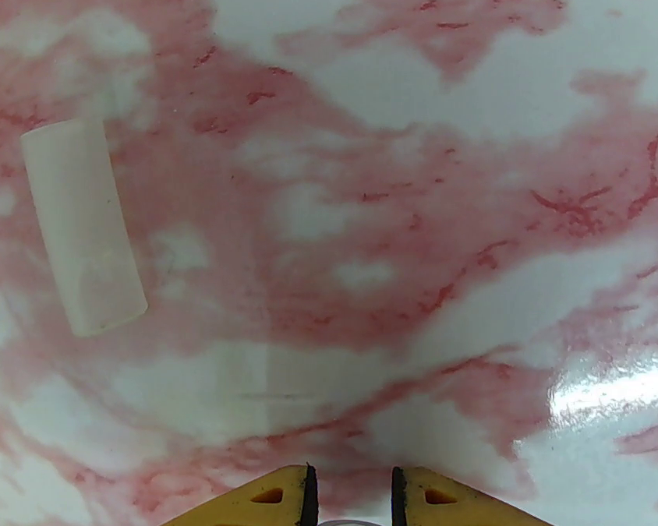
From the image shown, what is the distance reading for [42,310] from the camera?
0.10 m

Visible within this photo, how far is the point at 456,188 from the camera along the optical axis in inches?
3.08

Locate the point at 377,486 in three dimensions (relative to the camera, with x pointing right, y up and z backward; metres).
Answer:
(0.009, -0.045, -0.099)

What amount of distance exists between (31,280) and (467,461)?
0.315 ft

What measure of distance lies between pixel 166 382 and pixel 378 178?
58mm

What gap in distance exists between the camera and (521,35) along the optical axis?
0.226 feet

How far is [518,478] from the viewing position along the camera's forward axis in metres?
0.09

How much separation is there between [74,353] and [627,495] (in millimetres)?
122

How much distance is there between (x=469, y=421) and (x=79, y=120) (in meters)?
0.09

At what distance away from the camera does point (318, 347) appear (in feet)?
0.30

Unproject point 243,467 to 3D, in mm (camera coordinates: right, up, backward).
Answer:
(-18, -43, -103)

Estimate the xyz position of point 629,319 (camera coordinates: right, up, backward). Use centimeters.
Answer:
(5.1, -1.1, -7.9)

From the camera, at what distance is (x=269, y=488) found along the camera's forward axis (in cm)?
8.1

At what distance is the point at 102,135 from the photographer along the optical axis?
84 mm

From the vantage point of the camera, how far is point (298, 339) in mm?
91

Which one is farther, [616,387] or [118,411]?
[118,411]

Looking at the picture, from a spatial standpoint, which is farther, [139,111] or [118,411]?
[118,411]

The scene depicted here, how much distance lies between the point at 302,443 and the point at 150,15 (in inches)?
3.25

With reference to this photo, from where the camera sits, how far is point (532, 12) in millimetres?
67
